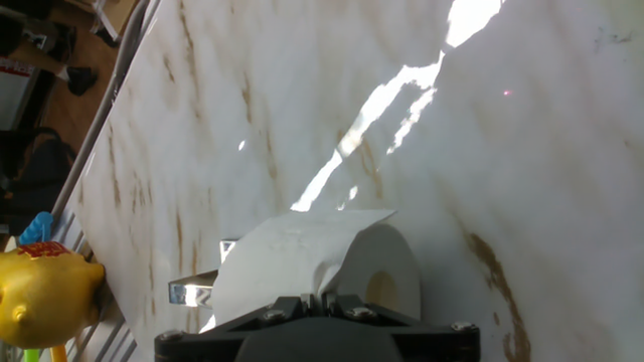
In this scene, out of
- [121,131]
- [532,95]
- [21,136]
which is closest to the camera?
[532,95]

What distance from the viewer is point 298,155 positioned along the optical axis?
0.42m

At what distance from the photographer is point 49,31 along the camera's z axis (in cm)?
247.7

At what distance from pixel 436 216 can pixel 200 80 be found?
1.052 feet

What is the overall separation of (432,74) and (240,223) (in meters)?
0.24

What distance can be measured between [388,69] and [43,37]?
2708 millimetres

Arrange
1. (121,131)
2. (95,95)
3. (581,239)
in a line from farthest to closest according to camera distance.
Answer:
(95,95)
(121,131)
(581,239)

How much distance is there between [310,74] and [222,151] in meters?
0.13

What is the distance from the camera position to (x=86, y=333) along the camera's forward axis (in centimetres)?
62.8

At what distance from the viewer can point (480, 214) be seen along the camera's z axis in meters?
0.32

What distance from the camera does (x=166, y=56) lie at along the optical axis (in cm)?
56.4

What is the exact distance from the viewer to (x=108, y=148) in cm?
62.8

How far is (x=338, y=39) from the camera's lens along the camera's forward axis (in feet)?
1.33

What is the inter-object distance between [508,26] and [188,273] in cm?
39.5

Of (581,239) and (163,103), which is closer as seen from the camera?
(581,239)

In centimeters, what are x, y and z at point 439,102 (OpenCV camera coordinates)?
(8.6, -5.6, 34.4)

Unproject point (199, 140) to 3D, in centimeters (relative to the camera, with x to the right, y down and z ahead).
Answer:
(-14.1, -4.1, 51.2)

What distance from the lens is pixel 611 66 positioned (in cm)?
27.8

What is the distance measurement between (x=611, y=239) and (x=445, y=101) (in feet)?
0.47

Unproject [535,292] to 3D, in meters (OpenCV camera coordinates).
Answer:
(0.135, 0.074, 0.294)

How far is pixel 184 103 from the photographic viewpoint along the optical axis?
0.54 m

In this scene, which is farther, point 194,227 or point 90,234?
point 90,234
